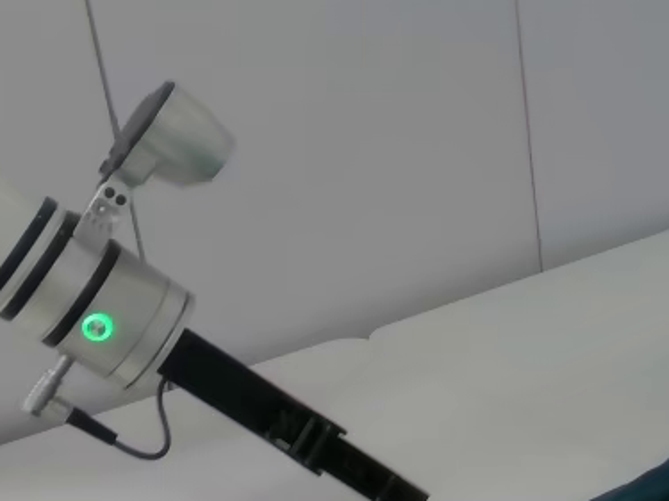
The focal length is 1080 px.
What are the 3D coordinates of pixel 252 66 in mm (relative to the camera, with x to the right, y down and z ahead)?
(-65, -146, 860)

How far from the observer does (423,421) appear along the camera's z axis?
29.70 inches

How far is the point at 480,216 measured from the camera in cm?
100.8

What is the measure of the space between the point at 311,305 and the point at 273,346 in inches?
1.91

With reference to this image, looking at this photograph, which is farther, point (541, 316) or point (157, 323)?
point (541, 316)

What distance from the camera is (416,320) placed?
38.24 inches

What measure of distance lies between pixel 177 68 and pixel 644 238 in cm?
54.5

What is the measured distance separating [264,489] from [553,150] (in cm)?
49.6

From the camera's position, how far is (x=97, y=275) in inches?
19.45

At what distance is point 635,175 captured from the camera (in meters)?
1.095

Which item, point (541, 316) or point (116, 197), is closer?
point (116, 197)

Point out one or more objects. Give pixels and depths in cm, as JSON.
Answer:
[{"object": "grey wall", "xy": [345, 54], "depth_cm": 89.8}]

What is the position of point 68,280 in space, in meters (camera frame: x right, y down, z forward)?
(-0.120, 0.014, 0.488)

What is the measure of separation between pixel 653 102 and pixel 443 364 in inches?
15.85

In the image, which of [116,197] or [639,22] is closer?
[116,197]

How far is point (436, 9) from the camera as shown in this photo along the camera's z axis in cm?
93.2

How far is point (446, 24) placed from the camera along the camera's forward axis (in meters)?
0.941

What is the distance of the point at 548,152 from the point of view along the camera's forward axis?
3.382 feet
